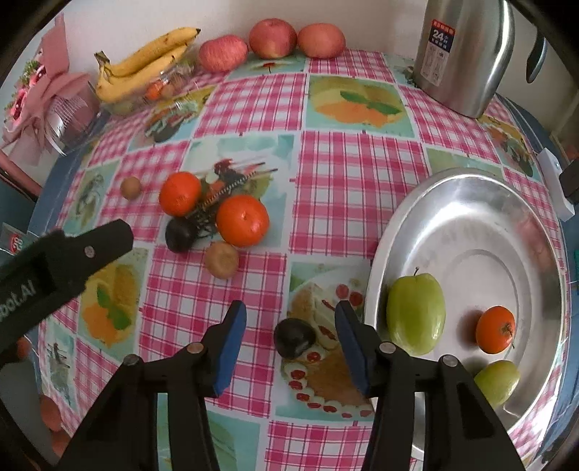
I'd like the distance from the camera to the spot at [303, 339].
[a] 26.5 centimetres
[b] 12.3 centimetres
b
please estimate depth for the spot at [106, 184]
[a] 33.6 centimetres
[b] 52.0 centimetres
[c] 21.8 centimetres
c
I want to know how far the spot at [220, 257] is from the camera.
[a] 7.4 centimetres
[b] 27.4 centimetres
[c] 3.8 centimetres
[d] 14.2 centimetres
d
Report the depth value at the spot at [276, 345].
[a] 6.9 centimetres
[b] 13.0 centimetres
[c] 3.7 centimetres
b
